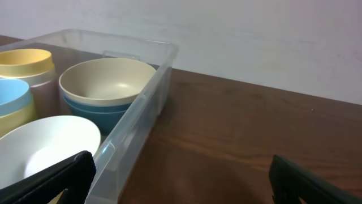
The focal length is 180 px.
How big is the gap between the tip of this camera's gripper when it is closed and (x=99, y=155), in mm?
73

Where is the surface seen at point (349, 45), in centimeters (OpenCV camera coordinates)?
(44.2, -14.4, 47.3)

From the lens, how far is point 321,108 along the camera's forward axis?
49.6cm

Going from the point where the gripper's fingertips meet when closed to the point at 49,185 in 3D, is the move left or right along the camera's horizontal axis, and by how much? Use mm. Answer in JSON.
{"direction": "left", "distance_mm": 48}

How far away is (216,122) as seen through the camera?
0.410m

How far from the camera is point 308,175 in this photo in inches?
2.79

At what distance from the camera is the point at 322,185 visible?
0.064 metres

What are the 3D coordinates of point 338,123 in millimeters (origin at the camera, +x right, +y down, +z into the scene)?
(390, 55, 445)

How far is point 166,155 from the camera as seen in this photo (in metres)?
0.317

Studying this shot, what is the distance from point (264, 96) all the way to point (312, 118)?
12.6cm

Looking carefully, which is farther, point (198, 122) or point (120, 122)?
point (198, 122)

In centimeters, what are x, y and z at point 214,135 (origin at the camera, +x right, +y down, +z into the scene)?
(7.1, 6.9, 37.1)

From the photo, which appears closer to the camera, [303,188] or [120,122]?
[303,188]

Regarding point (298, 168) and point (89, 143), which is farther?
point (89, 143)

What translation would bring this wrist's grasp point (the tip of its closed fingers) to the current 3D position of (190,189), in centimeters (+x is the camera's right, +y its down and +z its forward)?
(1.6, 9.4, 17.3)

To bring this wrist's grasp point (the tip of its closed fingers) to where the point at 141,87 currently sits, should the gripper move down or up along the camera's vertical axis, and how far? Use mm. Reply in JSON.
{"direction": "up", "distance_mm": 66}

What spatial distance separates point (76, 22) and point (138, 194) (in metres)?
0.653

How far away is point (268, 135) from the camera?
0.386 m

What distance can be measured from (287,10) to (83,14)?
24.93 inches

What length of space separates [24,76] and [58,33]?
0.519 feet

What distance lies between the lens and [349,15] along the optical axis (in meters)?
0.444

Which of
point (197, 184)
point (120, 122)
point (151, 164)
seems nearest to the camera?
point (120, 122)

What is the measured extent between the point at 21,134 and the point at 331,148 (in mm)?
537

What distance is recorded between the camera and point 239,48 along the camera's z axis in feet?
1.807

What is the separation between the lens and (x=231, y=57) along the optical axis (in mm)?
569

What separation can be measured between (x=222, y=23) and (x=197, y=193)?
1.488 feet

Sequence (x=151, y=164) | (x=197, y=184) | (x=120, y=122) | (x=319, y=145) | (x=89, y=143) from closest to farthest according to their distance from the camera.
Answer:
1. (x=120, y=122)
2. (x=89, y=143)
3. (x=197, y=184)
4. (x=151, y=164)
5. (x=319, y=145)
